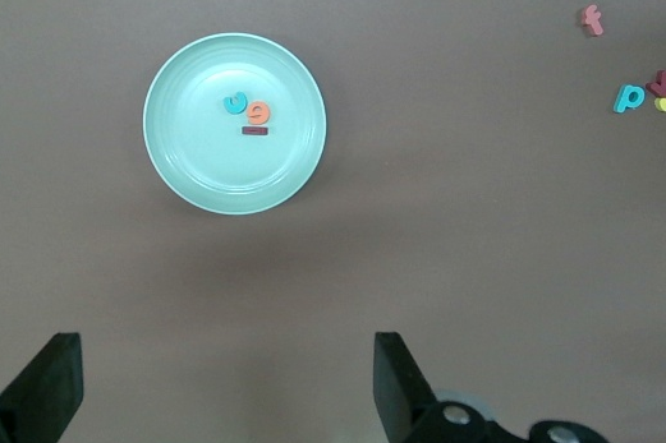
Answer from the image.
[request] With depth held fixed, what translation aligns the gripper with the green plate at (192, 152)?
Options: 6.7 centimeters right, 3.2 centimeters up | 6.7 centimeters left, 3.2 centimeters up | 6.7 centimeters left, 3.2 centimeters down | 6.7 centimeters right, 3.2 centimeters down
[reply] 6.7 centimeters left, 3.2 centimeters up
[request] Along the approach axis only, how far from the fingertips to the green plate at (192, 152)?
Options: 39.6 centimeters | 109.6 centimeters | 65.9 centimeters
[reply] 39.6 centimeters
